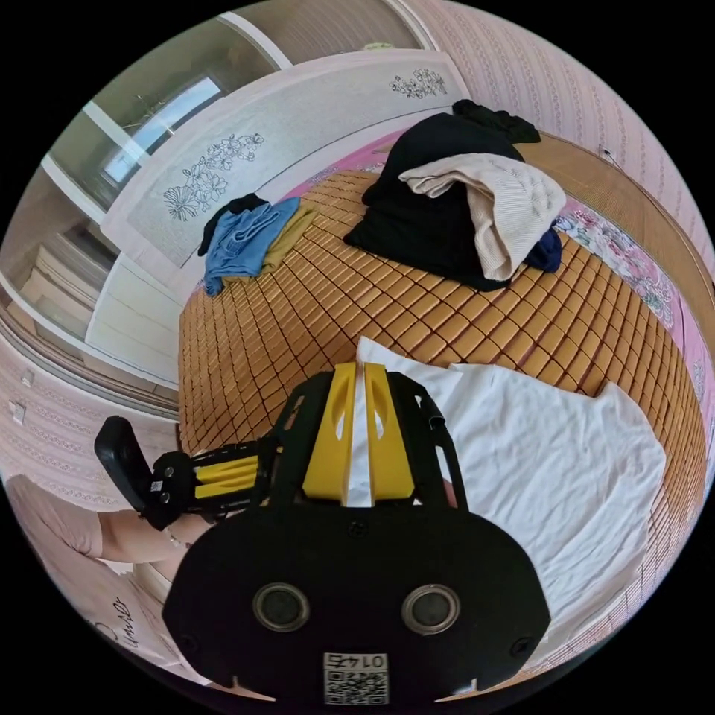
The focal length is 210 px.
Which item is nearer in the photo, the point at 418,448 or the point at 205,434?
the point at 418,448

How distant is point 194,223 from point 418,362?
83.3 centimetres

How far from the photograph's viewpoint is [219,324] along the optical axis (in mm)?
418

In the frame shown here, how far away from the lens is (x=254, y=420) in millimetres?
272

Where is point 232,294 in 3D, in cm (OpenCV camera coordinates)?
(-31.5, -17.8, 44.6)

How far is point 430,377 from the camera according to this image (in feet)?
0.647

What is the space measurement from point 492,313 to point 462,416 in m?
0.121

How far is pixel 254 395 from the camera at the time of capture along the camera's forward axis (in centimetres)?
29.1

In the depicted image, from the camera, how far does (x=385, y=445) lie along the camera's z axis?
7.2cm

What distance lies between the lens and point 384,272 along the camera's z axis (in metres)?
0.274

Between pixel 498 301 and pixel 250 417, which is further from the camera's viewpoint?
pixel 250 417

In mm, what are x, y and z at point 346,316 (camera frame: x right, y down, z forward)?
(-16, -66, 272)

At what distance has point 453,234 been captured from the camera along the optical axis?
0.693 ft

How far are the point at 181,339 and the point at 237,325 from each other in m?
0.340

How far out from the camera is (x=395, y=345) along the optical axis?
23.1cm

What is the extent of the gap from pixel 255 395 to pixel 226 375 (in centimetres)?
10.2

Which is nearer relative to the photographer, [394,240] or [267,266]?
[394,240]

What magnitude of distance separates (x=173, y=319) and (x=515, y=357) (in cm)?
126.0

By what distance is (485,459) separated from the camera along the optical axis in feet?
0.519

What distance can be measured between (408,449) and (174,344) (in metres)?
1.303

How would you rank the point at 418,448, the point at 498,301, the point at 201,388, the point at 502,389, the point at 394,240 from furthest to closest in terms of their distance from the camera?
the point at 201,388 > the point at 394,240 > the point at 498,301 > the point at 502,389 > the point at 418,448

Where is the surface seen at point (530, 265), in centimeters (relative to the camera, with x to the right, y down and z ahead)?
(22.4, -13.1, 19.8)

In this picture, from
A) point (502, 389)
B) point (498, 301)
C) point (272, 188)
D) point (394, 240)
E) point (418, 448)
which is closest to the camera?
point (418, 448)
